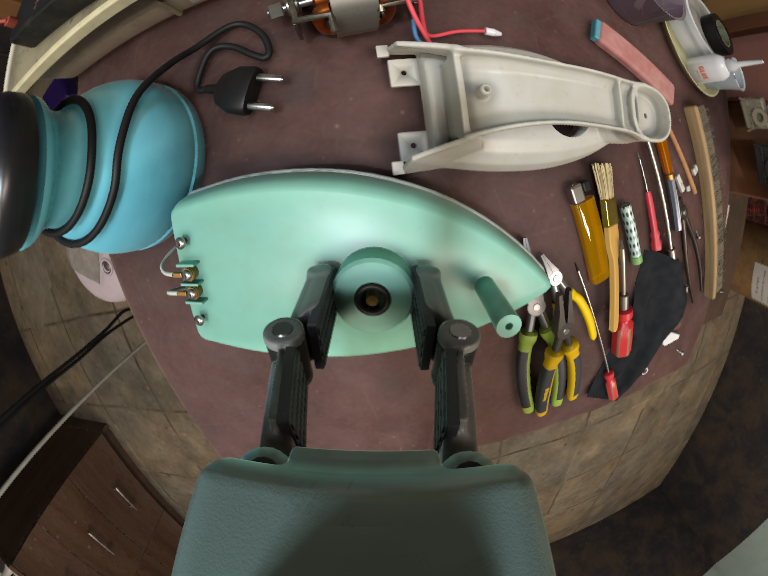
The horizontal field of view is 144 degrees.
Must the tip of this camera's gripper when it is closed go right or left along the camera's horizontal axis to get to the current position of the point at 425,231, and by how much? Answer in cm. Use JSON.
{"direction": "right", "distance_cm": 2.4}

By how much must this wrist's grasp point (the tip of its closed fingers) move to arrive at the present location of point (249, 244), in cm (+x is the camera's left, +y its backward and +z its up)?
(6.3, -0.7, 2.9)

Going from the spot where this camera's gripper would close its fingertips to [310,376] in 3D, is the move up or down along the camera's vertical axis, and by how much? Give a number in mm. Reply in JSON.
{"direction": "down", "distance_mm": 27}

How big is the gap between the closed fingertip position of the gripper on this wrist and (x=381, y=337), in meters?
0.035

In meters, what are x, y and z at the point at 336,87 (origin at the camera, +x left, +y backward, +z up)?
(0.030, -0.161, 0.125)

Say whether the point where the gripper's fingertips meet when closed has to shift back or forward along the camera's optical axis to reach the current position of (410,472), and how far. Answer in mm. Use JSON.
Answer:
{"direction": "back", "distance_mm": 84}

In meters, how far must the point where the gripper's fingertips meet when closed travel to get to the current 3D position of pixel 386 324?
0.012

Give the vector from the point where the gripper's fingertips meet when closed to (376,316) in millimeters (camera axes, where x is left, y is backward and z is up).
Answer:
(-1, -3, -6)

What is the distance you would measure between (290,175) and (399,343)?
0.347 feet

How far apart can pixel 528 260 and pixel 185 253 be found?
187 mm

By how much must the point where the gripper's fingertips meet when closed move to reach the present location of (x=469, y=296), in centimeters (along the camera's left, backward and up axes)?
(-4.9, -1.6, 0.3)

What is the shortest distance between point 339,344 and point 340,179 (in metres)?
0.088

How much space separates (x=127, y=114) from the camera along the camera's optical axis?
3.85 inches

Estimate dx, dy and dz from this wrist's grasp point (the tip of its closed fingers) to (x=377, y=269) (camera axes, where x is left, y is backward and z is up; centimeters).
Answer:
(-0.2, 0.7, 1.5)

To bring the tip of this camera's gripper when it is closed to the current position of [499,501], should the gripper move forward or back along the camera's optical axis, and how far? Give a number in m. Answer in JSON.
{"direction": "back", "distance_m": 0.093}

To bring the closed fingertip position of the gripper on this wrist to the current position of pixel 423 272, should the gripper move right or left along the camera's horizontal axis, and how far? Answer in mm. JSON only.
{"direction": "right", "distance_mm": 22}

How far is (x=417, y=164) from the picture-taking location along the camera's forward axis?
0.156 metres

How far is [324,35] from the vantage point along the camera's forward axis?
0.147 metres

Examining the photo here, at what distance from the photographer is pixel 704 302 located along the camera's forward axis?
23.4cm

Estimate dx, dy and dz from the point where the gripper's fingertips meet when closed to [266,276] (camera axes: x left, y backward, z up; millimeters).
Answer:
(56, -14, 13)
